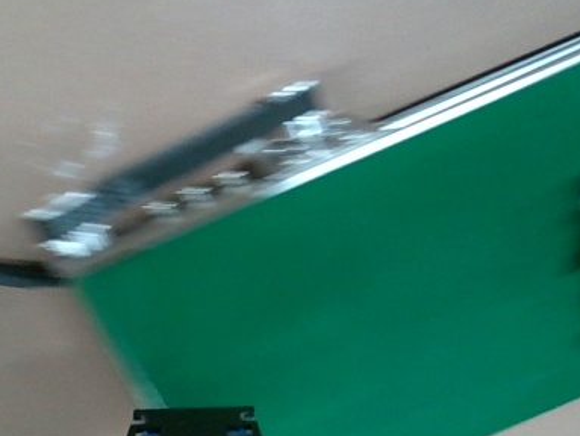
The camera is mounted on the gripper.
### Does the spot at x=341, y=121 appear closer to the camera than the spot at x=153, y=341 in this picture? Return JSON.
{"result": false}

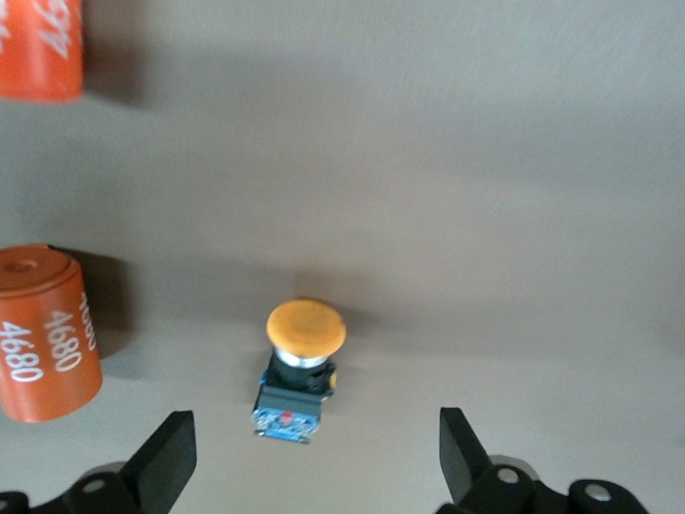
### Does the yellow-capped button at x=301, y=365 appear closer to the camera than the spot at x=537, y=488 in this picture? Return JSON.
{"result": false}

